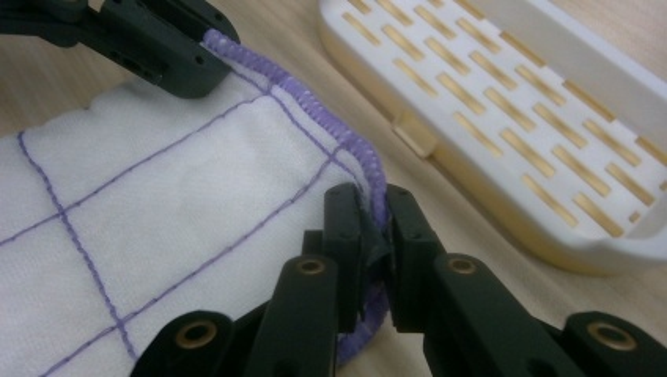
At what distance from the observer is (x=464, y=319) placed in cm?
5.3

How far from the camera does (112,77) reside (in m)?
0.14

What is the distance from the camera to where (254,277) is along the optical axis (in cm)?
9.4

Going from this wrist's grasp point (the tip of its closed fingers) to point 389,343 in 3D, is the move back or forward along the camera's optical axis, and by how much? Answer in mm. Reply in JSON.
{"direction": "back", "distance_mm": 18}

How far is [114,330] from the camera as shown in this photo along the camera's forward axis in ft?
0.35

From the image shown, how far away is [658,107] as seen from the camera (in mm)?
115

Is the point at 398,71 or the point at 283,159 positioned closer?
the point at 283,159

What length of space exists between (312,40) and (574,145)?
11.3 centimetres

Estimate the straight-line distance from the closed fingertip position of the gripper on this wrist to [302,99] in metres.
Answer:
0.04

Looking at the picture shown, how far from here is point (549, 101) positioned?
0.13 m

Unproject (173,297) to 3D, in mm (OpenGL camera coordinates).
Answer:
(-44, -30, -94)

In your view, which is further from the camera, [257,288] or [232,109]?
[232,109]

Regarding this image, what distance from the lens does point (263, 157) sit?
0.11 meters

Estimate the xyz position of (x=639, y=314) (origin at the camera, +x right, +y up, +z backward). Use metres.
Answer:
(0.099, -0.041, -0.110)

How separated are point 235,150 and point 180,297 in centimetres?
4.8

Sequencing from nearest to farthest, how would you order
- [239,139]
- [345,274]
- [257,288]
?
[345,274] < [257,288] < [239,139]

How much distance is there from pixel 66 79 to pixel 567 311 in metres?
0.21

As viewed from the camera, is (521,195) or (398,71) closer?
(521,195)

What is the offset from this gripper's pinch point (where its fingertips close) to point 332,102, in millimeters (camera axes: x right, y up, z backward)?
(-9, 42, -28)

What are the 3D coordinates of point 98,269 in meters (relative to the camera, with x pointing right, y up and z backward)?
(-0.079, -0.027, -0.115)

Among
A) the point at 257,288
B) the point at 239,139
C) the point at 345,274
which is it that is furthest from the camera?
the point at 239,139

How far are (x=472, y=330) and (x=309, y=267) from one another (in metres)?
0.03

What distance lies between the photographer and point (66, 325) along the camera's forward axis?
108 millimetres

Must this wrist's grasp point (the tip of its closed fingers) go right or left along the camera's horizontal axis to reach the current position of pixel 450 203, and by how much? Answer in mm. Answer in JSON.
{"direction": "right", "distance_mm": 34}

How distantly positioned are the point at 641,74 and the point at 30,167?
0.732ft

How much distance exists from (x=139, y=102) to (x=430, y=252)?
13.0 cm

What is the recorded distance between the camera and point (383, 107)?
13.7 centimetres
